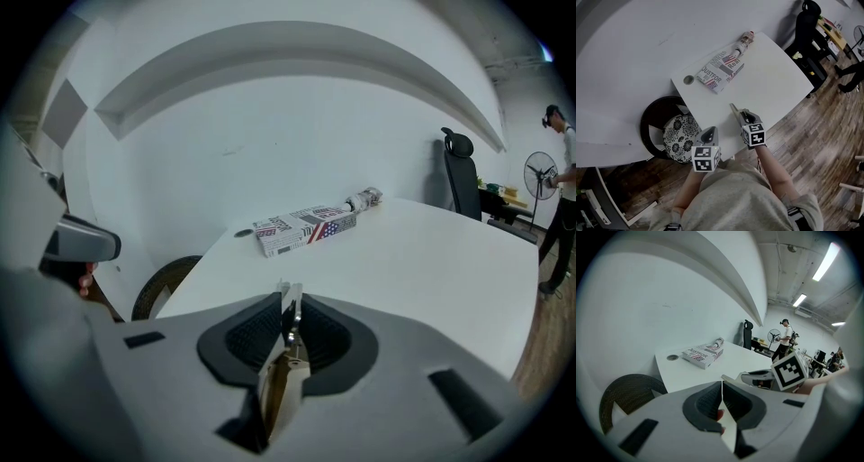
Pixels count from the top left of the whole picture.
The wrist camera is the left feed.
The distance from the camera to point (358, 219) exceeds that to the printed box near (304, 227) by 9.0 cm.
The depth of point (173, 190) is 45.4 cm.
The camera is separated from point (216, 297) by 18.9 cm.
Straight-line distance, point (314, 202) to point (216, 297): 46.7 cm.
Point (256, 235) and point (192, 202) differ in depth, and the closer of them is point (256, 235).
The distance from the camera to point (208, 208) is 49.8 cm.
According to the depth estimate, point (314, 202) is 54.1 cm from the camera.
